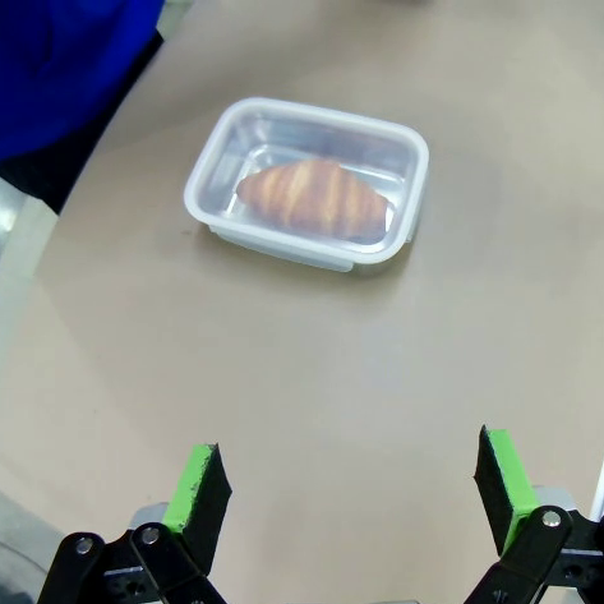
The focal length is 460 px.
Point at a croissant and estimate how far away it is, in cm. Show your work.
Location: (313, 197)
Edge pixels: (239, 182), (386, 209)
Span in pixels = sqrt((386 - 239)^2 + (209 - 182)^2) = 149 px
True span: about 13.8 cm
Depth = focal length * true span / span in pixels = 460 * 13.8 / 149 = 42.6 cm
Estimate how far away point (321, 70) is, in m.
0.478
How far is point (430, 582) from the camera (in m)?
0.336
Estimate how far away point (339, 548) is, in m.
0.348
